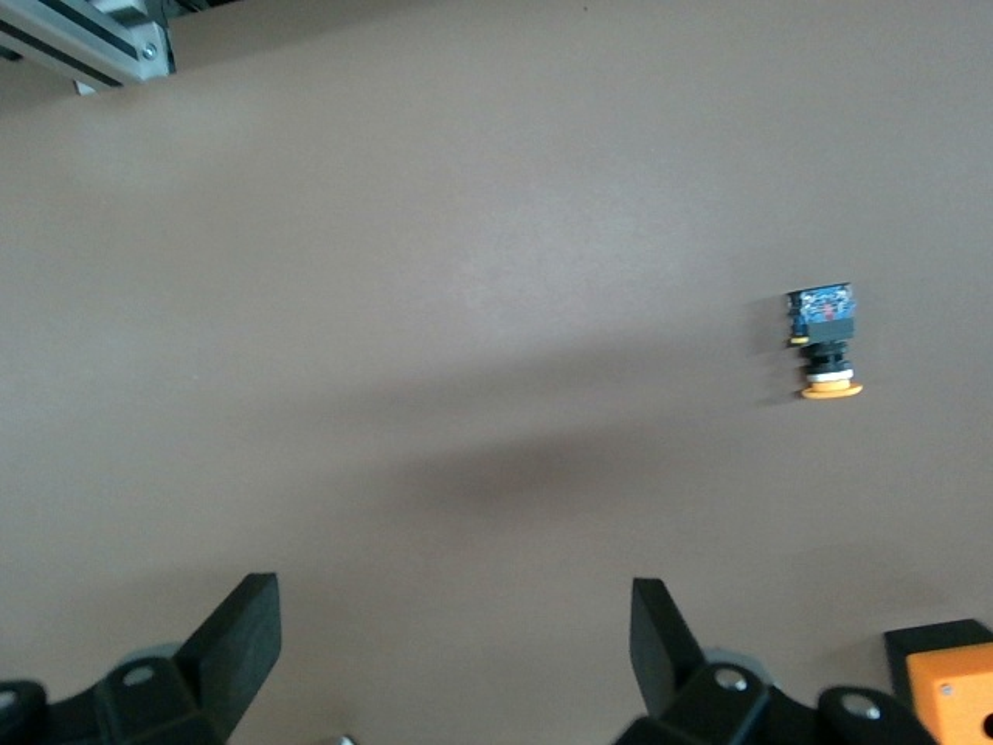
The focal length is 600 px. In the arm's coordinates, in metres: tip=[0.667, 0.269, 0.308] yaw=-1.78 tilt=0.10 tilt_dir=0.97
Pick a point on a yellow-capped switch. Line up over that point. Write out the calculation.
Yellow-capped switch: at (823, 346)
Spot straight below the gripper: (519, 420)
Error right in the picture ~ 0.218 m
Error up in the picture ~ 0.057 m
Picture right, in the arm's axes = (cos(yaw), sin(yaw)) = (cos(-1.78), sin(-1.78)) = (-0.208, -0.978)
Picture up, in the arm's axes = (-sin(yaw), cos(yaw)) = (0.978, -0.208)
Move = error right * picture right + error up * picture up = 0.218 * (-0.208, -0.978) + 0.057 * (0.978, -0.208) = (0.010, -0.225) m
Target = tip + move = (0.667, 0.269) + (0.010, -0.225) = (0.677, 0.044) m
Distance to move = sqrt(0.010**2 + (-0.225)**2) = 0.225 m
Lined up to begin with (within 0.02 m)? 0.225 >= 0.02, so no
